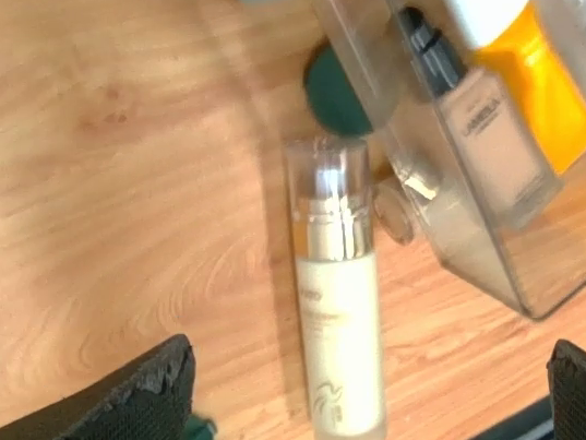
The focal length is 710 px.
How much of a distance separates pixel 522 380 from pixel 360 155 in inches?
8.37

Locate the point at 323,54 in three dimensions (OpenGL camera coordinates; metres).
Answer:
(0.017, 0.085, -0.371)

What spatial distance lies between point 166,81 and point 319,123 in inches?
3.15

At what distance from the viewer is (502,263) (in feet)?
0.925

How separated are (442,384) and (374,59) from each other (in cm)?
23.9

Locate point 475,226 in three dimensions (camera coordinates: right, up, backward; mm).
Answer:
(75, -3, -285)

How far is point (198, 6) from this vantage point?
350 millimetres

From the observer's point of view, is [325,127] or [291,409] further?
[291,409]

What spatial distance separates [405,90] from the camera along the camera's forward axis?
281 mm

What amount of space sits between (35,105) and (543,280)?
0.238 meters

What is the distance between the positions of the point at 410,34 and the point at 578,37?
0.255ft

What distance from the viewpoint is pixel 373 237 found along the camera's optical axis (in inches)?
14.58

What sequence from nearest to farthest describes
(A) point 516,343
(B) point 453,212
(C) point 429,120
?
(C) point 429,120 < (B) point 453,212 < (A) point 516,343

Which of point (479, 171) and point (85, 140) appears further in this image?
point (85, 140)

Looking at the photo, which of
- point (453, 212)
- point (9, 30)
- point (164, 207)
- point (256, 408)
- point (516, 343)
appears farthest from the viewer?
point (516, 343)

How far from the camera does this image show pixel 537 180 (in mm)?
300

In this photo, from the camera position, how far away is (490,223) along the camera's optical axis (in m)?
0.282

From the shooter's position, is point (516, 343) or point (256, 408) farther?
point (516, 343)

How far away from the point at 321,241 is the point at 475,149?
10.3 cm

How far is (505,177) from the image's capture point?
11.50 inches

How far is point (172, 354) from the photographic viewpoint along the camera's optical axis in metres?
0.138

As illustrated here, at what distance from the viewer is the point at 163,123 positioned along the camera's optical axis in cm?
35.6

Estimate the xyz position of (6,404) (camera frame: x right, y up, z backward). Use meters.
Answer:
(-0.140, -0.091, -0.360)
